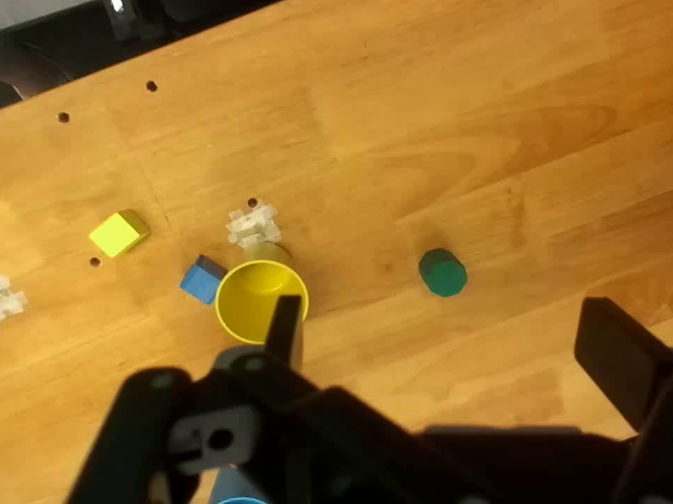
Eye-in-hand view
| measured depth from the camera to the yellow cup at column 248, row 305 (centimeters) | 49 |
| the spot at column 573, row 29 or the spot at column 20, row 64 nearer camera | spot at column 573, row 29 |
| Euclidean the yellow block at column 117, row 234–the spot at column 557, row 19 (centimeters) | 44 |
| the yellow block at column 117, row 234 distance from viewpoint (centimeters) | 46 |
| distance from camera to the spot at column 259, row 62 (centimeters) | 45 |
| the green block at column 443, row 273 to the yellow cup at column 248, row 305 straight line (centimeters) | 19 |
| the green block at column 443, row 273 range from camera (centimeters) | 49 |
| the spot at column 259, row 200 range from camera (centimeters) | 49 |
